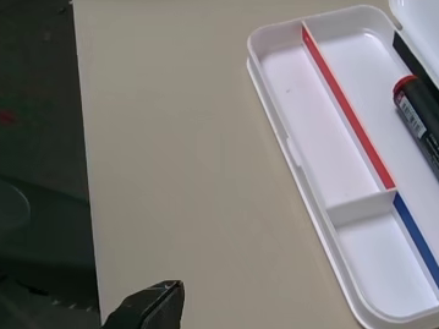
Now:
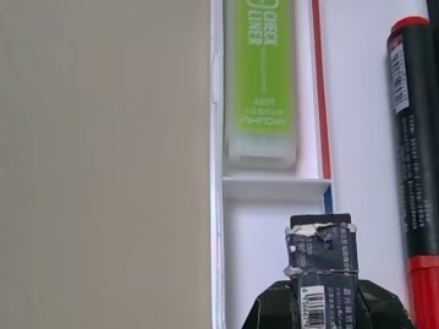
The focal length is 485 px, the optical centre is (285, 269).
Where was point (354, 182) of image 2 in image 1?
[409, 190]
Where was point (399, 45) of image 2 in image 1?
[403, 97]
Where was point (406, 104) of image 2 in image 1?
[424, 129]
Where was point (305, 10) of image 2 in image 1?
[330, 99]
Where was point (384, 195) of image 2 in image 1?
[434, 191]
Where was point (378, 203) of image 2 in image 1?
[432, 198]
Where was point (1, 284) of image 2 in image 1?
[198, 328]
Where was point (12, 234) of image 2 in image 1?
[193, 294]
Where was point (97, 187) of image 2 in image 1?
[238, 248]
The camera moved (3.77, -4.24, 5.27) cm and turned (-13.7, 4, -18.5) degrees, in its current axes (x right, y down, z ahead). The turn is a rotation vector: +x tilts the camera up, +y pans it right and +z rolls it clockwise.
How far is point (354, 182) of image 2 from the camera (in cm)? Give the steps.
Match in image 1: (409, 190)
Lens distortion: small
Corrected for the turn = (409, 190) rotated by (13.7, -4, 18.5) degrees = (419, 110)
Disparity in y = 110 - 182 = -72 px
Pixels from centre = 110 - 269 = -159 px
Depth = (focal length · move down - pixels from centre · move ahead) / disparity = (485 · (-4.24) - (-159) · 5.27) / (-72) = (-2056.4 - (-837.93)) / (-72) = -1218.47 / (-72) = 16.9 cm
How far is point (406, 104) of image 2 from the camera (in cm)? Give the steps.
Match in image 1: (424, 129)
Lens distortion: small
Corrected for the turn = (424, 129) rotated by (13.7, -4, 18.5) degrees = (458, 50)
Disparity in y = 50 - 104 = -54 px
Pixels from centre = 50 - 269 = -219 px
Depth = (focal length · move down - pixels from centre · move ahead) / disparity = (485 · (-4.24) - (-219) · 5.27) / (-54) = (-2056.4 - (-1154.13)) / (-54) = -902.27 / (-54) = 16.7 cm
